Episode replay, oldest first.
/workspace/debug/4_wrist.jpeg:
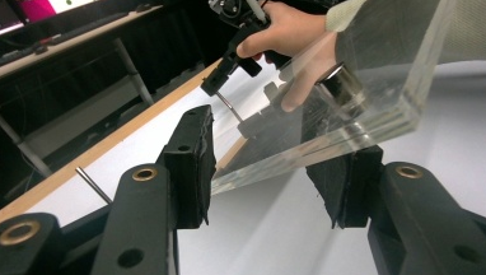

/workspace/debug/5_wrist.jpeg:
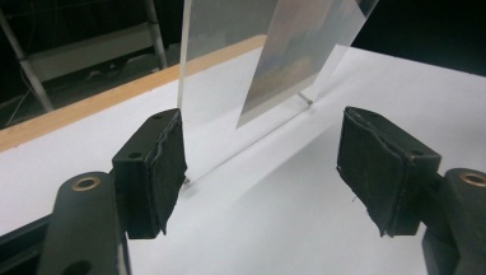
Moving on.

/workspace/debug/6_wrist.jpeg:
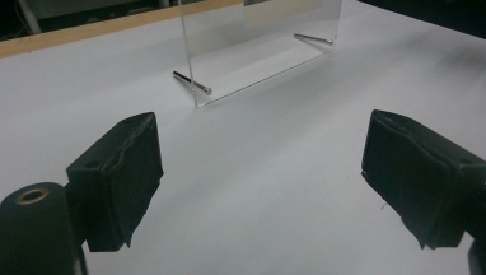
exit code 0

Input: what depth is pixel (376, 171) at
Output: 0.094 m
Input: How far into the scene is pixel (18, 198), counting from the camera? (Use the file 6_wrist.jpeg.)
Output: 0.065 m
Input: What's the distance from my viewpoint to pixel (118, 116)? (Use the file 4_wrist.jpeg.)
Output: 2.022 m
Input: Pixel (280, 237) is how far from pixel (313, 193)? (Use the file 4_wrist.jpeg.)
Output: 0.054 m
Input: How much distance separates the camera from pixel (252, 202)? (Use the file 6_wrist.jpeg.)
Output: 0.200 m
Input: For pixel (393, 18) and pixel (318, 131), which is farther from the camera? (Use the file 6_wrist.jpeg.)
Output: pixel (393, 18)
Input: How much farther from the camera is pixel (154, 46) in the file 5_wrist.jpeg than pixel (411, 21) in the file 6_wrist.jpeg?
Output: 1.306 m
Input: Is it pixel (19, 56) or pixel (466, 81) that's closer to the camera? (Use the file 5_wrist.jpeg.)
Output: pixel (466, 81)
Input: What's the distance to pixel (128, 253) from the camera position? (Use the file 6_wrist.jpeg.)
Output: 0.165 m
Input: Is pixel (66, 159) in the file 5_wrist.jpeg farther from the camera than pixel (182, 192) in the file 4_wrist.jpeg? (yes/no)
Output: yes
